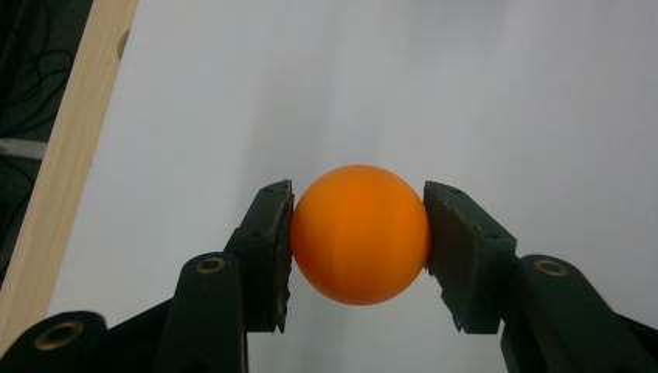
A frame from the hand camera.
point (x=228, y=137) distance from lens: 30.9 centimeters
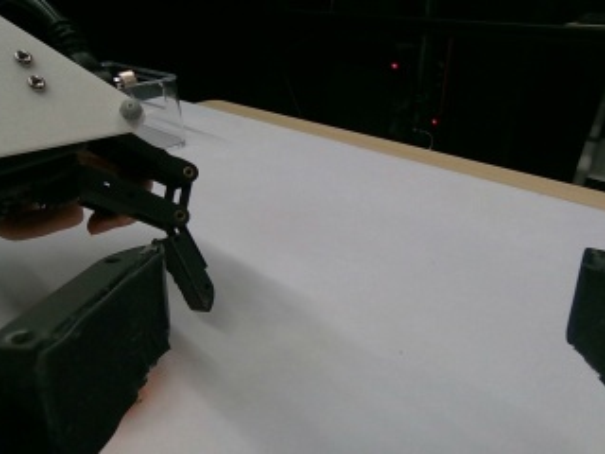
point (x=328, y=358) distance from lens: 20.9 centimeters
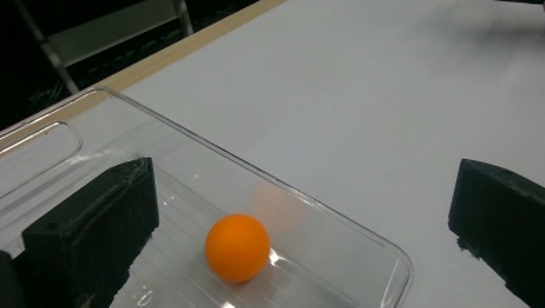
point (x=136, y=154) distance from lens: 29.9 centimeters
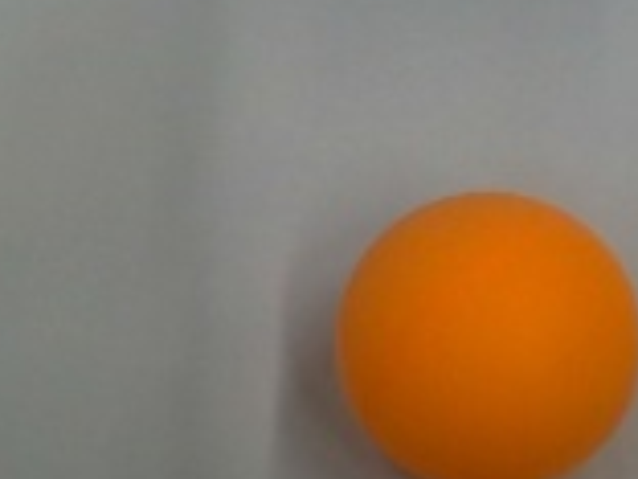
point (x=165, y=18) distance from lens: 16.4 centimeters
